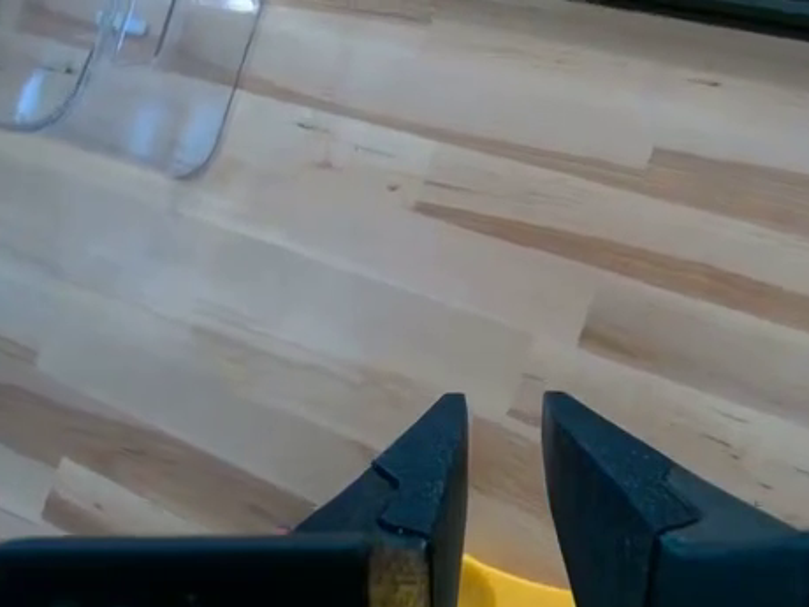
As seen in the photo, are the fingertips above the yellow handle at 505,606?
Yes.
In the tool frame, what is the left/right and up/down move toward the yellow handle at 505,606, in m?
The gripper should go 0.013 m to the right and 0.174 m down.
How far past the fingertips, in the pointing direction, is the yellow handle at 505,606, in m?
Estimated 0.114 m.
